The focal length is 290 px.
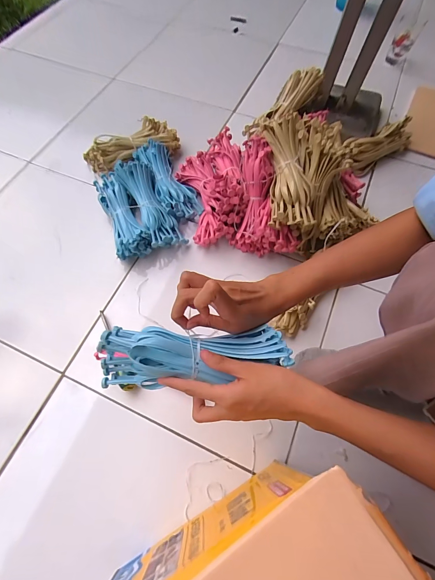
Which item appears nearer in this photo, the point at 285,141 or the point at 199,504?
the point at 199,504

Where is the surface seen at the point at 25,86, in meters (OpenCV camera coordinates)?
(-0.743, -0.788, 1.106)

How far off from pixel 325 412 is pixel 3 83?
5.015 feet

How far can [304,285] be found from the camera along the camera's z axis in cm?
34.0

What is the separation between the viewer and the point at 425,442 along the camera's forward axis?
239 millimetres

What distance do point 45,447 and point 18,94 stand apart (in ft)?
4.472

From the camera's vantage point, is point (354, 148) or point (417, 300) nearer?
point (417, 300)

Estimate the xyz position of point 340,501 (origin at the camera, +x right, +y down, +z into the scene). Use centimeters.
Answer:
(9.6, 16.6, 22.9)

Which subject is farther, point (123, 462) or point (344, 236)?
point (344, 236)

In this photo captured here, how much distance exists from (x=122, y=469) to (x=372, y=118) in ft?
3.113

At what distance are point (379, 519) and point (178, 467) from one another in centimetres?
30.9

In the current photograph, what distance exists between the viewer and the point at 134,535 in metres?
0.410

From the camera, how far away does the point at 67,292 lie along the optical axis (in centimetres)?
84.6

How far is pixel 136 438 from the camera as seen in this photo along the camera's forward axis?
0.467m

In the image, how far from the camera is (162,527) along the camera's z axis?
413 millimetres

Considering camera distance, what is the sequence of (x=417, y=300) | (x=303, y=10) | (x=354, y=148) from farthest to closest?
(x=303, y=10) > (x=354, y=148) > (x=417, y=300)

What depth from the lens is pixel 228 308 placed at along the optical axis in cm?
29.5

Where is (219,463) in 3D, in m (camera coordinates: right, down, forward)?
(0.002, 0.273, 0.452)

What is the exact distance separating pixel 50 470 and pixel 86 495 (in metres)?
0.074

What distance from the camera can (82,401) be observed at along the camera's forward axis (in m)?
0.482

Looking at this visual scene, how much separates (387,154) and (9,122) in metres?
1.555

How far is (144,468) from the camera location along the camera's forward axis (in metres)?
0.452

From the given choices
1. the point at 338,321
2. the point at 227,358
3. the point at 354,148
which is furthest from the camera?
the point at 354,148
